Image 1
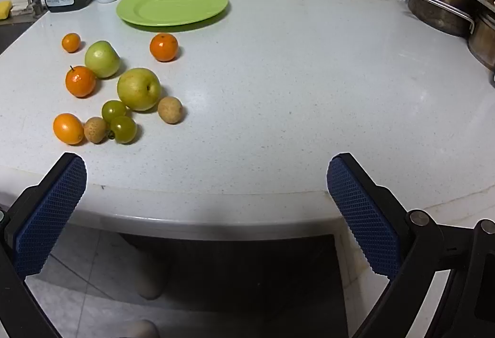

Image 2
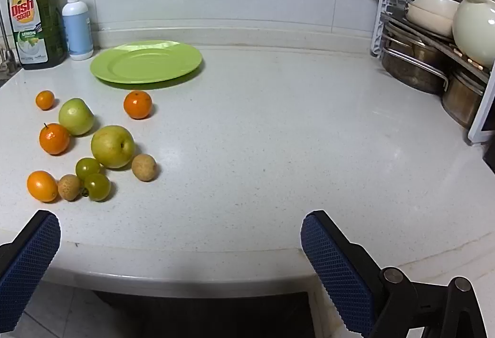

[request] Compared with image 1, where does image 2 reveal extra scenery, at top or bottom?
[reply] top
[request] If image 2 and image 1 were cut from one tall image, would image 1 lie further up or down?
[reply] down
